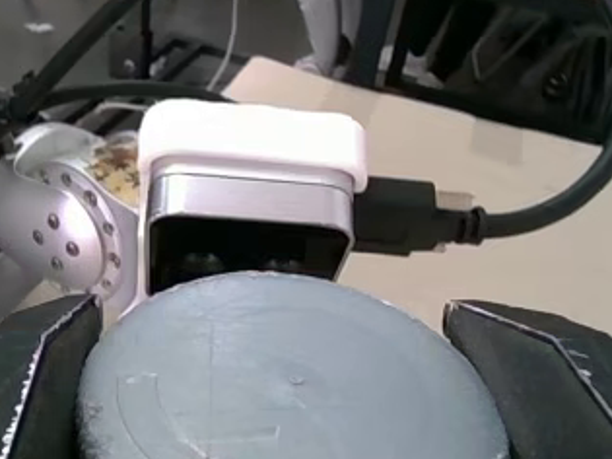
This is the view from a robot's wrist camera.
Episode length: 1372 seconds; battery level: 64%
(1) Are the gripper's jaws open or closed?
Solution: The jaws are open, spread apart on either side of the photo.
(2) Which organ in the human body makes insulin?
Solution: The pancreas
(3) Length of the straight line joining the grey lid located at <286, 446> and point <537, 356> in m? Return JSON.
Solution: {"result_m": 0.027}
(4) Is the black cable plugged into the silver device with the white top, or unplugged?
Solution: The black cable is plugged into the side of the device.
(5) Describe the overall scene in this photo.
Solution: A large, scuffed grey round object fills the bottom of the view, with dark gripper jaws on both sides. Behind it is a silver device with a white top and a black cable, next to a metallic part with small screws. A pale tabletop lies beyond, and people's legs and feet are visible in the background.
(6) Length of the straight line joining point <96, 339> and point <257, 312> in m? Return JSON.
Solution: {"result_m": 0.020}
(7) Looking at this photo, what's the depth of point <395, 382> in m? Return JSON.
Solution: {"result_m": 0.086}
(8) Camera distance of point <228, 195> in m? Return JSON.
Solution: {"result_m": 0.144}
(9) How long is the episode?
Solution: 1372 seconds
